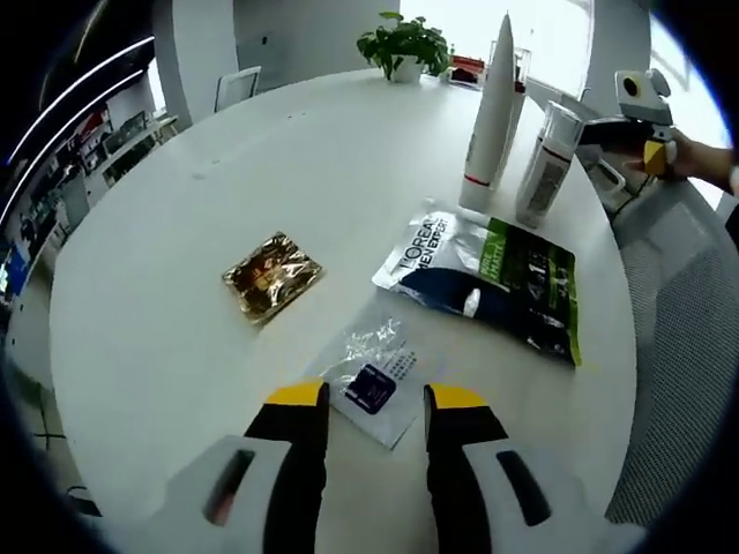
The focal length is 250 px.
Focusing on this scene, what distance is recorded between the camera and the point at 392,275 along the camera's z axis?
168 millimetres

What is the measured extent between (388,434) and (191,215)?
11.86 inches

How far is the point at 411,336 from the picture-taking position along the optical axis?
145 mm

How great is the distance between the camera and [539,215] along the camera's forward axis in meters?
0.190

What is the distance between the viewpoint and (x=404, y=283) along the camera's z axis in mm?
162

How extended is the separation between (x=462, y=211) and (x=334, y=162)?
166 mm

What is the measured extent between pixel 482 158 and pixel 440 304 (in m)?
0.127

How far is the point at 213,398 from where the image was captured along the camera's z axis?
0.116 metres

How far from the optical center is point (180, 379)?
0.120 meters

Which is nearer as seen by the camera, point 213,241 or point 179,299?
point 179,299

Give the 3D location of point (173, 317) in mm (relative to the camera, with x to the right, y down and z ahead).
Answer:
(-166, 34, 148)

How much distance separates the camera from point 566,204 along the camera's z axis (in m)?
0.239

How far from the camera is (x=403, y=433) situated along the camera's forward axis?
0.111 meters

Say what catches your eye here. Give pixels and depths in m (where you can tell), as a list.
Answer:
- gold sachet [271,275]: 0.171 m
- plant [407,46]
- white table [173,300]: 0.158 m
- tall tube [492,105]: 0.133 m
- clear sachet [372,372]

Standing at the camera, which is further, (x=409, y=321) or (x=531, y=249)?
(x=531, y=249)

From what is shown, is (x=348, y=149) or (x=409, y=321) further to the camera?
(x=348, y=149)

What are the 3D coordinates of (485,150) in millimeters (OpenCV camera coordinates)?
(90, -103, 166)

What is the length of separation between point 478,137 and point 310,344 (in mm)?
198
